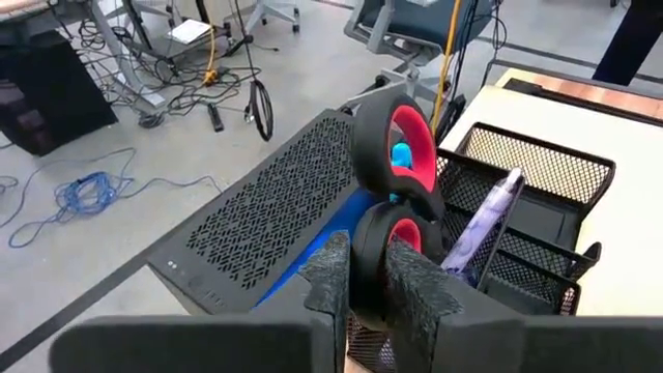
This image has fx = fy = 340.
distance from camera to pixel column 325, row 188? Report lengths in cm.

72.8 cm.

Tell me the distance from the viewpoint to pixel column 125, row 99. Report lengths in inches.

81.4 in.

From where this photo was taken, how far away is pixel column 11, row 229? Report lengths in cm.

143.3 cm.

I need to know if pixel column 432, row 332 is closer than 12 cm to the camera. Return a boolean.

True

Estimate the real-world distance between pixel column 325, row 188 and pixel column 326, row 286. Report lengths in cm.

66.1 cm.

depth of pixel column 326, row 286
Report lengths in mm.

68 mm.

